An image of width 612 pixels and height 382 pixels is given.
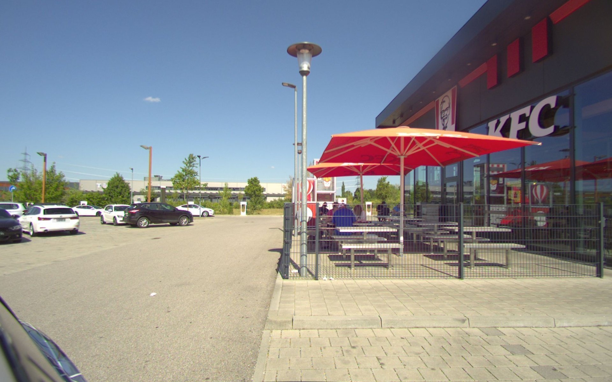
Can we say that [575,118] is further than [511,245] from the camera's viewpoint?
No

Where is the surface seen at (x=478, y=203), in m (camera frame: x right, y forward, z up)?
(10.83, 19.40, -0.81)

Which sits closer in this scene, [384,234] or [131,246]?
[131,246]

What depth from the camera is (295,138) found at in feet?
40.7

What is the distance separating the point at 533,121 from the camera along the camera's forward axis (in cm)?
859

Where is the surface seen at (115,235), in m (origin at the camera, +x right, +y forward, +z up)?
(-9.32, 15.91, -2.22)

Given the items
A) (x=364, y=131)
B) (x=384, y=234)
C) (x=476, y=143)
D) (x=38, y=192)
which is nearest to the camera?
(x=364, y=131)

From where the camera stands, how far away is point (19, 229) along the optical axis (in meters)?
12.5

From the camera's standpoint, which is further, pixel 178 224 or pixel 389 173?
pixel 178 224

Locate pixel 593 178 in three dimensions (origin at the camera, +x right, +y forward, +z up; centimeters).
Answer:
(1221, 1327, 47)

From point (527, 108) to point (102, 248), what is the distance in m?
14.1

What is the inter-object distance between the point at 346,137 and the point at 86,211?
42.9m

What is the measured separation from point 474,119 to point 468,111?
65cm

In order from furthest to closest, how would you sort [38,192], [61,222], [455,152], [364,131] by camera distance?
[38,192]
[61,222]
[455,152]
[364,131]

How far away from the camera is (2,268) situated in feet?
25.6

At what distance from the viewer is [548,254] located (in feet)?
26.5

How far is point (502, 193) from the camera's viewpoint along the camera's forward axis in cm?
1900

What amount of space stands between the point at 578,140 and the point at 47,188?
37674mm

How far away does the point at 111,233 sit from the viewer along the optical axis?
16.9 m

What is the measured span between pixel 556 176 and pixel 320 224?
1425cm

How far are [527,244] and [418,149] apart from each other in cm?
413

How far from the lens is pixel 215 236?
583 inches

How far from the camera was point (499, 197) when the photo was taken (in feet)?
61.9
